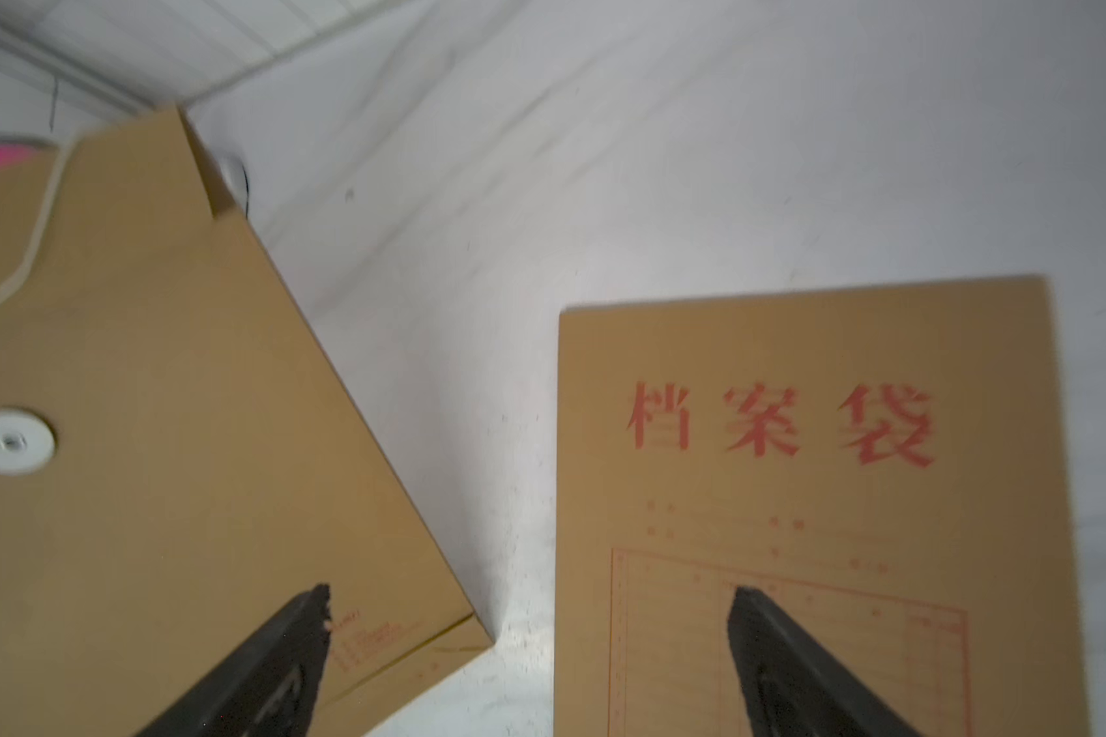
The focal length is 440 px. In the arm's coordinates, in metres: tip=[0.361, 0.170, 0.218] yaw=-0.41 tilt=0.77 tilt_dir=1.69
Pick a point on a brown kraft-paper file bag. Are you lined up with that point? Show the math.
Brown kraft-paper file bag: at (216, 491)
Where the gripper would land, going straight down: (672, 509)
Error right in the image: about -0.187 m
Error up in the image: about 0.014 m
Image right, in the arm's axes = (cos(yaw), sin(yaw)) = (cos(-0.41), sin(-0.41)) = (0.917, -0.399)
Image up, in the arm's axes = (-sin(yaw), cos(yaw)) = (0.399, 0.917)
Move = error right * image right + error up * image up = -0.187 * (0.917, -0.399) + 0.014 * (0.399, 0.917) = (-0.166, 0.087) m
Target = tip + move = (0.361, 0.170) + (-0.166, 0.087) = (0.195, 0.257) m
Length of the move = sqrt((-0.166)^2 + 0.087^2) = 0.187 m
Lined up (within 0.02 m)? 0.187 >= 0.02, so no
